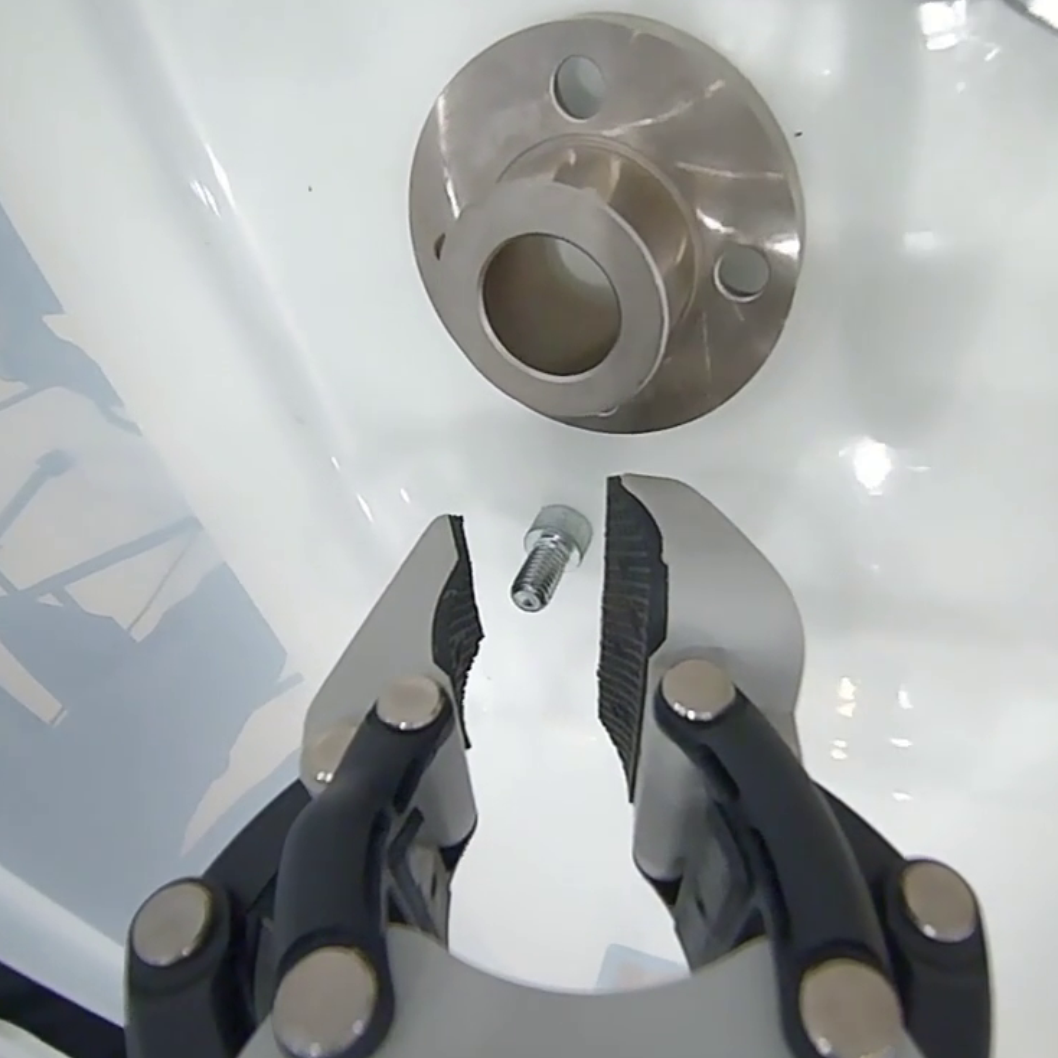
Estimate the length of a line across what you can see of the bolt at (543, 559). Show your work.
Physical size ≈ 2.3 cm
Opposite edges: (514, 604), (577, 510)
Size in pixels = √((577 - 514)² + (604 - 510)²) = 113 px
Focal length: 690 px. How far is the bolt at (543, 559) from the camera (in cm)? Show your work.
Depth = focal length · physical size / size in pixels = 690 · 2.3 / 113 = 14.0 cm
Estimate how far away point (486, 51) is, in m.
0.082
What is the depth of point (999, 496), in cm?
10.8
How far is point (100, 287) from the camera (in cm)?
13.7
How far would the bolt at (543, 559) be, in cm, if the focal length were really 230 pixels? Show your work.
Depth = focal length · physical size / size in pixels = 230 · 2.3 / 113 = 4.7 cm
